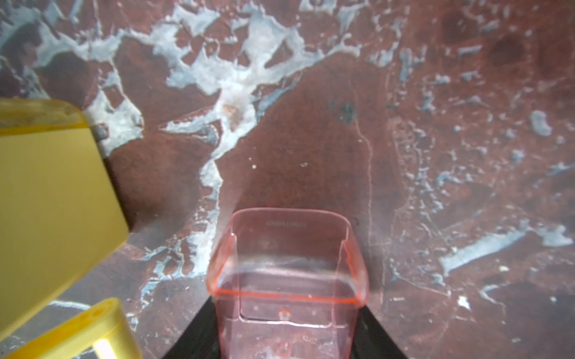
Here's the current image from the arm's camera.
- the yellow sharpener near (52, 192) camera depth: 0.07 m.
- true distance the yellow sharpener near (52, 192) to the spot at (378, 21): 0.12 m.
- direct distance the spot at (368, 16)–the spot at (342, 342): 0.12 m.
